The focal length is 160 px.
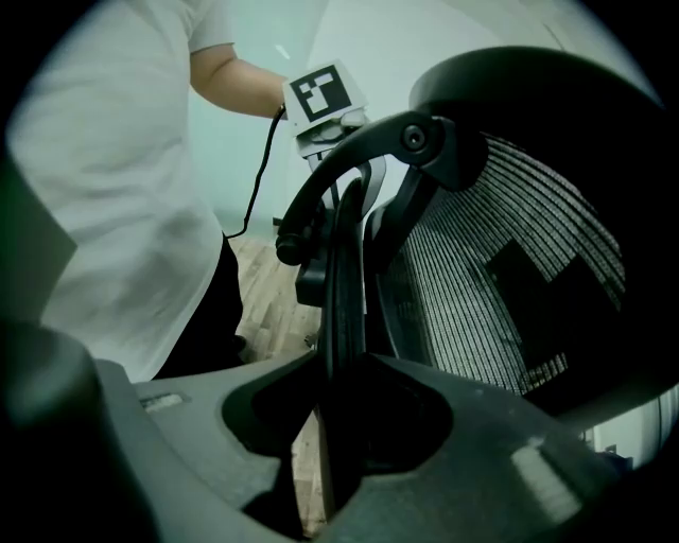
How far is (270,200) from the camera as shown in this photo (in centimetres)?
141.5

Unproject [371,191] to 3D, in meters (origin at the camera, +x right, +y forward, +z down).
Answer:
(0.046, 0.213, -0.114)

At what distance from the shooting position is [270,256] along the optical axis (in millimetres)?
1490

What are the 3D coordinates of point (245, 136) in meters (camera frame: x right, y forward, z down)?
(-0.759, 0.946, -1.084)

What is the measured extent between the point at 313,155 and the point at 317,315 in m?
1.185

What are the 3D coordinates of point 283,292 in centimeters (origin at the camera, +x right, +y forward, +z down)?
(-47.2, 129.2, 18.0)

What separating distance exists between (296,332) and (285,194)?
1302 millimetres

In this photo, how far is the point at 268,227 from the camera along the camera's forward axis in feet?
5.155

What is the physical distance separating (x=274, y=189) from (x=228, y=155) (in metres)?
0.523

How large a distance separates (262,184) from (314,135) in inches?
57.50

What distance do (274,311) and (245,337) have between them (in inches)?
11.32

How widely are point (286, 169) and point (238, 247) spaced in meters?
0.908

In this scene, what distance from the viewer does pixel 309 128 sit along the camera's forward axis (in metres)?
0.152

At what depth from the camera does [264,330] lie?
105.1cm

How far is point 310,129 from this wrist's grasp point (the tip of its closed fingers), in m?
0.233

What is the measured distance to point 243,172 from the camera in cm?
117.3

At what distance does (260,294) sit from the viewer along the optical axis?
3.992ft

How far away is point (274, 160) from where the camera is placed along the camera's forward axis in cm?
116.7

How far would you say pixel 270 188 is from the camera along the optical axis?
52.55 inches
